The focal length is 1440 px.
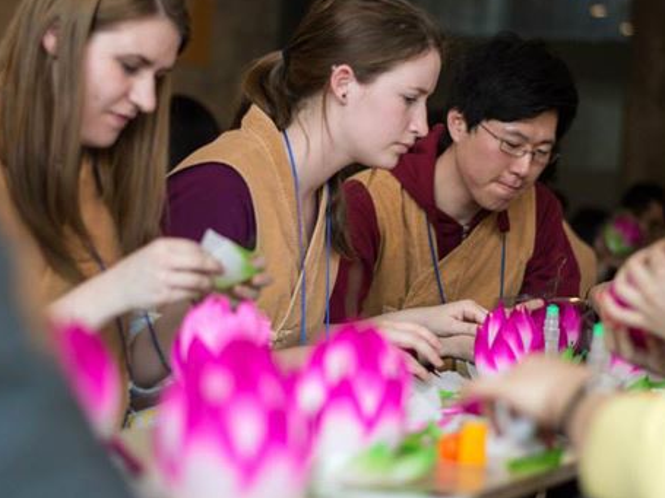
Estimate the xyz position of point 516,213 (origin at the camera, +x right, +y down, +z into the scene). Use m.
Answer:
(0.50, -0.10, 3.93)

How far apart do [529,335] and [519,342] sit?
0.12 feet

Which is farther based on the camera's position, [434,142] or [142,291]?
[434,142]

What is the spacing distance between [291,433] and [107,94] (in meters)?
1.11

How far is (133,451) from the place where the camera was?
5.63ft

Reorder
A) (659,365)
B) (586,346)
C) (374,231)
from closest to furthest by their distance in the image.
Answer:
1. (659,365)
2. (586,346)
3. (374,231)

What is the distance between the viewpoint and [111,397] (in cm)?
158

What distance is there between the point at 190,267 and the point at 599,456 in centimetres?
73

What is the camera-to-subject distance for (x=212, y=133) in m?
4.32

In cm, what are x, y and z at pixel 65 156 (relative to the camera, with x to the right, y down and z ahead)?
(-42, -15, 228)

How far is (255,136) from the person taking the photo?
3015 mm

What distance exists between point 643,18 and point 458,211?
605 cm

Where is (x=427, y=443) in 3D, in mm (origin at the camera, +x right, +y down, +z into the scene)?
(121, 247, 1835)

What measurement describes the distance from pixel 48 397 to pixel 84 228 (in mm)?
1575

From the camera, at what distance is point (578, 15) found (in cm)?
1003

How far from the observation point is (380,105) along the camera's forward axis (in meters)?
3.07

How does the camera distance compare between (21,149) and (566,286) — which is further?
(566,286)

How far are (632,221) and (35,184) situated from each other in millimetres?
4996

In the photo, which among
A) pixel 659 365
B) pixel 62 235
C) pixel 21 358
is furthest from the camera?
pixel 62 235

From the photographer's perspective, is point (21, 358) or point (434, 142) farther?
point (434, 142)

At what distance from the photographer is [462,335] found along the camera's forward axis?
3043 mm

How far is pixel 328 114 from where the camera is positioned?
308cm

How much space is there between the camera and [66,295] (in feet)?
6.77
